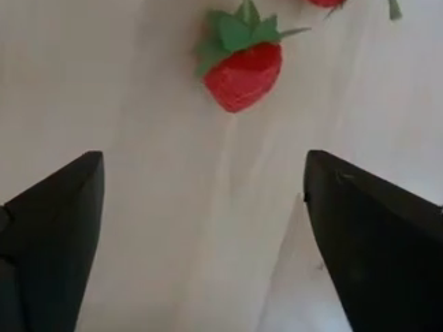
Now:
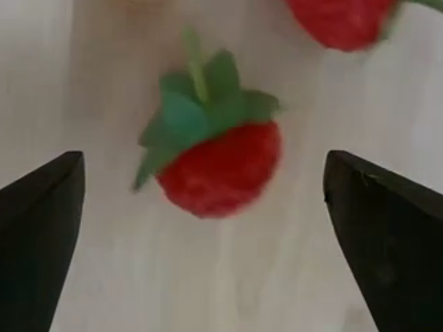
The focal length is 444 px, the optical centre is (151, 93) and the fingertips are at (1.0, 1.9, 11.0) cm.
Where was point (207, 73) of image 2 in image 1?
[251, 7]
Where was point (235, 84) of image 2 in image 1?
[259, 19]
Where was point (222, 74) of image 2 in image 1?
[254, 11]
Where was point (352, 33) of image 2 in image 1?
out of view
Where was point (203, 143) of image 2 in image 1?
[239, 51]
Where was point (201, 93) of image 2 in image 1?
[247, 19]
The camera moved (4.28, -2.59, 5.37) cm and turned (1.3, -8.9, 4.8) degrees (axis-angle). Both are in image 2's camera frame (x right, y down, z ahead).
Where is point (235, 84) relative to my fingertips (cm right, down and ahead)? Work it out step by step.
In image 1: (259, 19)
Lens distortion: small
With the camera's turn undone = (259, 19) rotated by (-1.3, 8.9, -4.8) degrees = (328, 14)
Parallax in x = 328 - 235 = 93 px
Pixels from centre = 328 - 151 = 177 px
Depth = (focal length · move right - pixels from centre · move ahead) / parallax = (444 · 4.28 - 177 · 5.37) / 93 = (1900.32 - 950.49) / 93 = 949.83 / 93 = 10.2 cm
Right of the camera = (x - centre x) · depth / focal length = (235 - 151) · 10.2 / 444 = 1.9 cm
Down from the camera = (y - centre y) · depth / focal length = (84 - 93) · 10.2 / 444 = -0.2 cm
Offset = (right, down, depth) - fingertips = (1.9, -0.2, 10.2) - (1.0, 1.9, 11.0) = (0.9, -2.1, -0.8) cm
Between the fingers? no
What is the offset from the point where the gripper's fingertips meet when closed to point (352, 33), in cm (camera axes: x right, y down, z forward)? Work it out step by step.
In image 1: out of view, so can't triangulate
Depth ≈ 9.7 cm
Right of the camera = (x - centre x) · depth / focal length = (352 - 151) · 9.7 / 444 = 4.4 cm
Down from the camera = (y - centre y) · depth / focal length = (33 - 93) · 9.7 / 444 = -1.3 cm
Offset = (right, down, depth) - fingertips = (4.4, -1.3, 9.7) - (1.0, 1.9, 11.0) = (3.4, -3.2, -1.3) cm
Between the fingers? no
